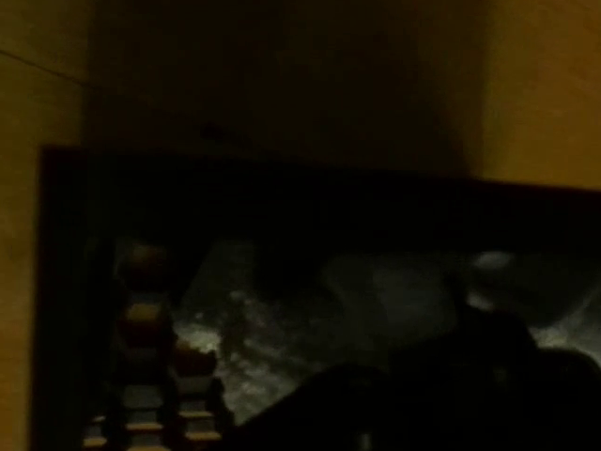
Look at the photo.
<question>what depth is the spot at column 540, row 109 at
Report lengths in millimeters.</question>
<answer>247mm</answer>
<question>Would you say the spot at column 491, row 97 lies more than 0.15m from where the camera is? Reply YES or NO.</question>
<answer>YES</answer>
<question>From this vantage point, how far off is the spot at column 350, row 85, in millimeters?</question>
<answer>228mm</answer>
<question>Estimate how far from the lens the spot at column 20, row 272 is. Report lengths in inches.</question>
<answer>8.1in</answer>
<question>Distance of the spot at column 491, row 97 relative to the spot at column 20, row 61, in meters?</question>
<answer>0.152m</answer>
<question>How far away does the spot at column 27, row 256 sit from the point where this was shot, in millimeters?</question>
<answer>207mm</answer>
